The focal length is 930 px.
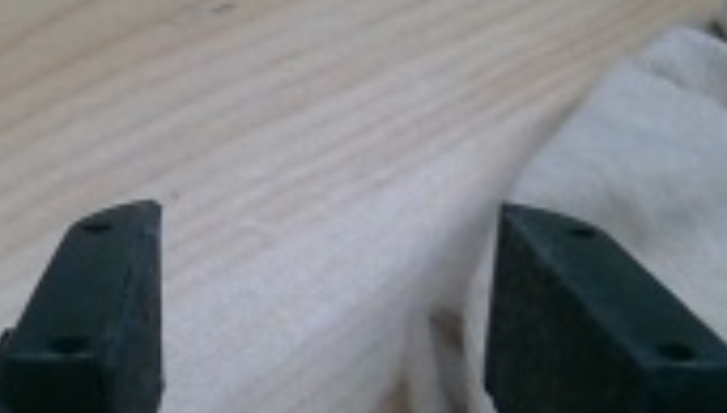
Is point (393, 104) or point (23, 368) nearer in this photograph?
point (23, 368)

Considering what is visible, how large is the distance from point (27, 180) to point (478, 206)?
9.2 centimetres

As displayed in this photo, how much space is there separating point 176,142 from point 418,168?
5.1cm

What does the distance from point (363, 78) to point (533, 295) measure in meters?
0.123

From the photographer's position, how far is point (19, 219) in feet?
0.570

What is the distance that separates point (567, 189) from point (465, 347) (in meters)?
0.040

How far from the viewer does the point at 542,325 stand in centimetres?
9.4

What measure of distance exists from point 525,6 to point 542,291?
155mm

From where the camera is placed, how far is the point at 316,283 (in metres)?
0.177

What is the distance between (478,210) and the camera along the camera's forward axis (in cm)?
19.5

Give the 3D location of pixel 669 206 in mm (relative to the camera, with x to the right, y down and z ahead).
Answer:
(59, 0, 190)

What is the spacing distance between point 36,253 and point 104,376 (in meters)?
0.106

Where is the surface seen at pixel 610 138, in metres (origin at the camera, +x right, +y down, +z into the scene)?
(0.050, -0.014, 0.198)

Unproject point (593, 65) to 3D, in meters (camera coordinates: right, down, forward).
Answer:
(0.053, -0.033, 0.227)

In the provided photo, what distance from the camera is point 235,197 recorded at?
0.186 m

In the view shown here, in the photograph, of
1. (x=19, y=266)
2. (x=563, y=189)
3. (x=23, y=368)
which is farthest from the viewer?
(x=563, y=189)

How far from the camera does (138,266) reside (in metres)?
0.091

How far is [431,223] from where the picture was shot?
7.52 inches

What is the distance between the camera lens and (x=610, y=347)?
0.080 metres

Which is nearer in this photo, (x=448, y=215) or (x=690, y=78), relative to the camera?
(x=448, y=215)

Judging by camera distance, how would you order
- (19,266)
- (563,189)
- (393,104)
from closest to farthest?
1. (19,266)
2. (563,189)
3. (393,104)

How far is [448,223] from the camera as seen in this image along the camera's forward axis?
0.629 feet
